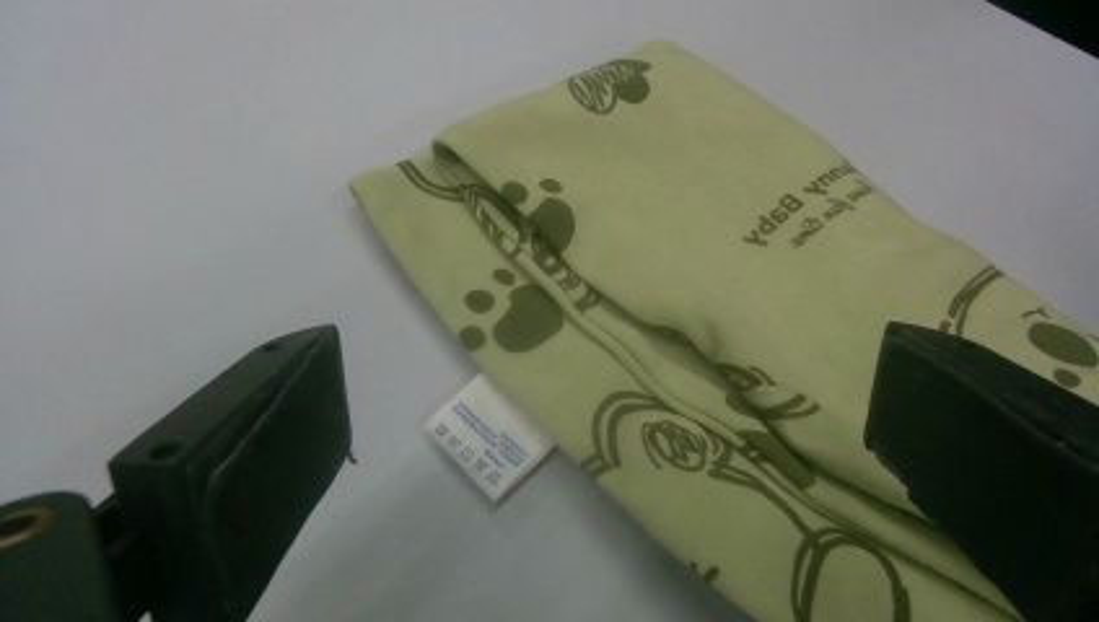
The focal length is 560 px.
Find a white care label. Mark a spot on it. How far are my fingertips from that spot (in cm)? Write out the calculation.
Where the fingertips would meet: pixel (597, 348), depth: about 11.4 cm
White care label: pixel (483, 431), depth: about 13.7 cm
Forward = object depth - fingertip depth = 13.7 - 11.4 = 2.3 cm
Right of the fingertips: about -2.6 cm
Down from the fingertips: about 2.2 cm
Straight-line distance = sqrt(forward^2 + right^2 + down^2) = sqrt(2.3^2 + (-2.6)^2 + 2.2^2) = 4.1 cm
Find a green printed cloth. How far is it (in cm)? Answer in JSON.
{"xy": [664, 265], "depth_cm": 15.7}
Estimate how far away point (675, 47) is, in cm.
20.4
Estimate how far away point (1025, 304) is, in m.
0.150
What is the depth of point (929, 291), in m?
0.150
